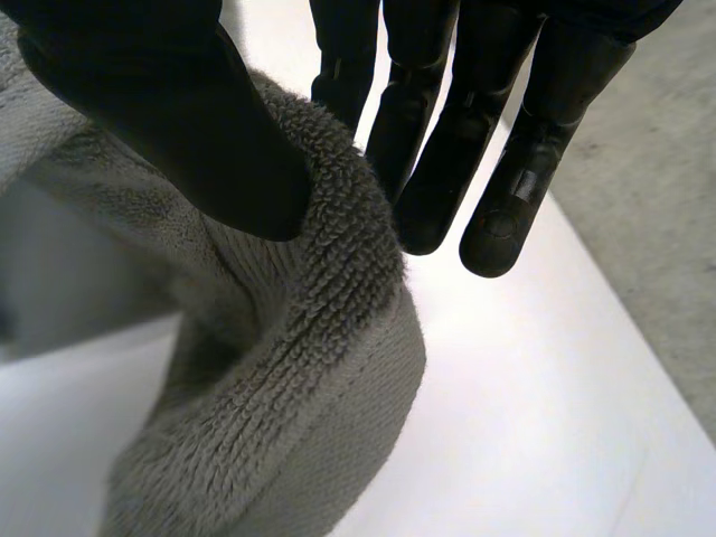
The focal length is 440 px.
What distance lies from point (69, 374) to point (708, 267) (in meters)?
0.631

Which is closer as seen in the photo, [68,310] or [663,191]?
[68,310]

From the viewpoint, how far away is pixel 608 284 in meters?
0.589

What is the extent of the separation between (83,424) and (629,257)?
0.616 meters

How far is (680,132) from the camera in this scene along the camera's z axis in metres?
0.507

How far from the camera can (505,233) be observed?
110mm

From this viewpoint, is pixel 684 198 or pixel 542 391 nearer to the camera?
pixel 542 391

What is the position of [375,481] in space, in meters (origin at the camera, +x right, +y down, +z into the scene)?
(0.011, 0.111, 0.225)

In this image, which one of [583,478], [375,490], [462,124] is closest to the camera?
[462,124]

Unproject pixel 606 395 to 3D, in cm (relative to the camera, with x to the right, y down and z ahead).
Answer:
(24.7, 12.8, 42.7)

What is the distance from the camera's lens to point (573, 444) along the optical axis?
0.351m

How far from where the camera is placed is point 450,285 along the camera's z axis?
1.173 feet

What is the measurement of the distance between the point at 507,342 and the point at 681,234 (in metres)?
0.328

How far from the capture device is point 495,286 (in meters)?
0.405

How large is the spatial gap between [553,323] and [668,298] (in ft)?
0.745

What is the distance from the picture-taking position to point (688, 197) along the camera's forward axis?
1.685ft

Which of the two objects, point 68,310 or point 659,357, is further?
point 659,357

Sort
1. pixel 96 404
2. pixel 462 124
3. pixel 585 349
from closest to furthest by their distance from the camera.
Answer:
pixel 462 124 < pixel 96 404 < pixel 585 349

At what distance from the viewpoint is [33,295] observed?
0.170m

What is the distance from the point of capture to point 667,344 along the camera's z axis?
21.90 inches

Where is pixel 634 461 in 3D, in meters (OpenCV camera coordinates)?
(0.258, 0.181, 0.401)

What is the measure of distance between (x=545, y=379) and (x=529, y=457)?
0.082 metres

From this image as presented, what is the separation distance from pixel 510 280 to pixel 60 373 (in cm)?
37.8
